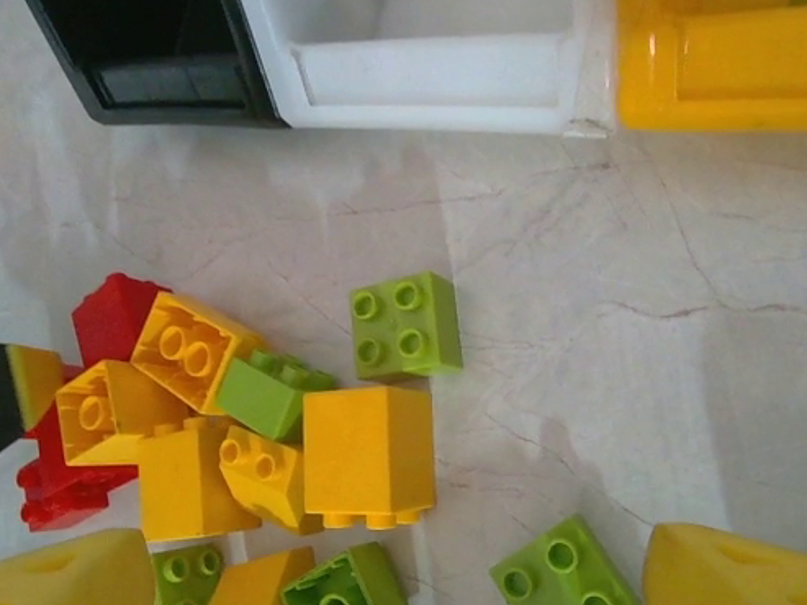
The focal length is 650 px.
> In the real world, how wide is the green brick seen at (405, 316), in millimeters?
approximately 36 millimeters
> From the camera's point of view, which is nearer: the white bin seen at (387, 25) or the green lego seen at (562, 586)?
the green lego
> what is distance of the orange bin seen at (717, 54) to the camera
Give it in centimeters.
approximately 15.3 centimeters
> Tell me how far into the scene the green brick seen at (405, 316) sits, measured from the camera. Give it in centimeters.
approximately 21.2 centimeters
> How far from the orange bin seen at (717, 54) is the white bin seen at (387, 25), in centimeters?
approximately 14.2 centimeters
